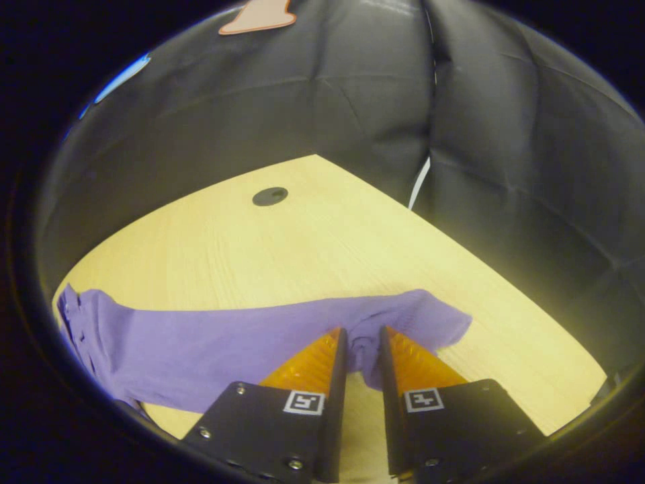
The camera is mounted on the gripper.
Question: Which is nearer to the camera, would you say: the surface at <256, 334> or the pale wooden desk at <334, 242>?
Answer: The surface at <256, 334>.

Question: Please identify which of the surface at <480, 322> and the surface at <261, 163> is nearest the camera.
Answer: The surface at <480, 322>.

Question: Give me the depth of the surface at <228, 302>.
Answer: Approximately 15.6 cm.

